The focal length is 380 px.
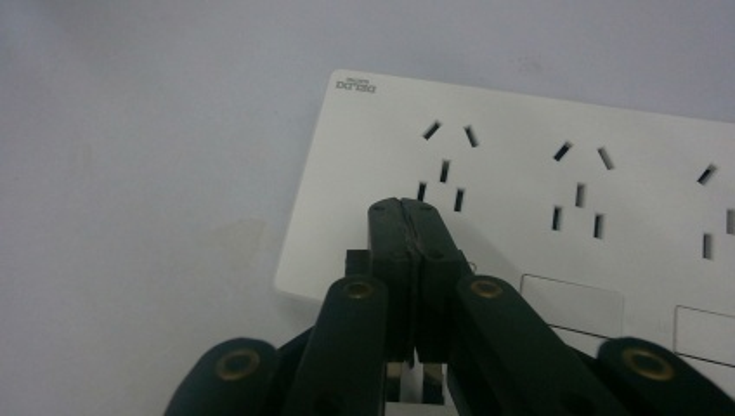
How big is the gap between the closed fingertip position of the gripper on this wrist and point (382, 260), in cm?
3.8

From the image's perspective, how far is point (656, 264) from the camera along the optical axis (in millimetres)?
115

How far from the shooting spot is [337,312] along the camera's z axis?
0.066 meters

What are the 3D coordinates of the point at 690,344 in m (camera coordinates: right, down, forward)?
(0.094, 0.040, 0.108)

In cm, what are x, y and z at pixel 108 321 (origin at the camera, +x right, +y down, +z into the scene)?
(-10.6, 4.7, 15.3)

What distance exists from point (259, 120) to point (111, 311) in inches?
3.97

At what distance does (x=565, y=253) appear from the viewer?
11.8 cm

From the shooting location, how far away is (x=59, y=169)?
173mm

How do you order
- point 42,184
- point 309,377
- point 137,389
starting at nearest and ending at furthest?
1. point 309,377
2. point 137,389
3. point 42,184

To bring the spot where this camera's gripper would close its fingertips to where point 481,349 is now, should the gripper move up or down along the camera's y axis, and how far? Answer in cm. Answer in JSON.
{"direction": "down", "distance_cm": 1.6}

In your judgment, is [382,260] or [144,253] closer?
[382,260]

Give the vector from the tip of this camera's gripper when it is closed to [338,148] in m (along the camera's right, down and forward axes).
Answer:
(-0.019, -0.028, 0.024)

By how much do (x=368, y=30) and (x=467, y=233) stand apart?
4.32 inches

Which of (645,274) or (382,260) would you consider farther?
(645,274)

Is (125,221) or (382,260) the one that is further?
(125,221)

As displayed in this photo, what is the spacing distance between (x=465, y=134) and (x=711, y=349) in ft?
0.313

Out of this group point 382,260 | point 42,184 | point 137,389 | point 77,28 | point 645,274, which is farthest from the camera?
point 77,28

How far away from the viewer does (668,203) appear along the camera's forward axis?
0.389ft

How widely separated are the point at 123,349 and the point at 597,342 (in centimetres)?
17.1

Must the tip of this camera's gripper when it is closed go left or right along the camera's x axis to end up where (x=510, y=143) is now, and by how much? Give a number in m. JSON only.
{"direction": "right", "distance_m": 0.041}

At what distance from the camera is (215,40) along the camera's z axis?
18.3 cm

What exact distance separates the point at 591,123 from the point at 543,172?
0.025 metres

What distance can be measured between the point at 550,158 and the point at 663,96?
71 mm

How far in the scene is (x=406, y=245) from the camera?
80mm

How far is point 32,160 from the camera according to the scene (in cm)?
17.6

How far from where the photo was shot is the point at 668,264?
0.375 feet

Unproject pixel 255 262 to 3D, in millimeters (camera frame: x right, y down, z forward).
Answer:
(-45, 23, 154)
